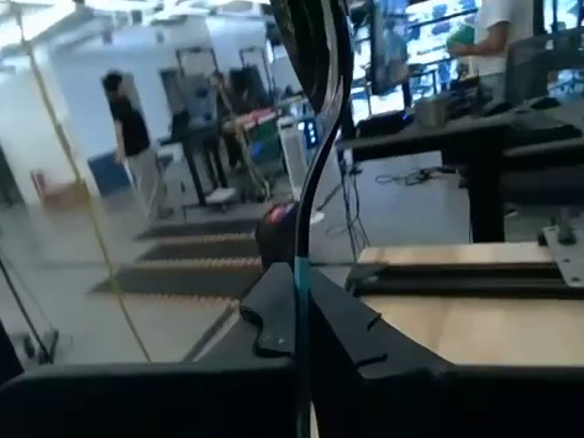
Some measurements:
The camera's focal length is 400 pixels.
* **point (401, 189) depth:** 358 centimeters
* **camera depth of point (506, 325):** 52 centimeters
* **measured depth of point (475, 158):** 105 centimeters
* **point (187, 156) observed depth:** 433 centimeters
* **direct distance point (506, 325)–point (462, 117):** 75 centimeters
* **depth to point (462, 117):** 111 centimeters
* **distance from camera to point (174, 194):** 436 centimeters
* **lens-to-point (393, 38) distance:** 112 centimeters
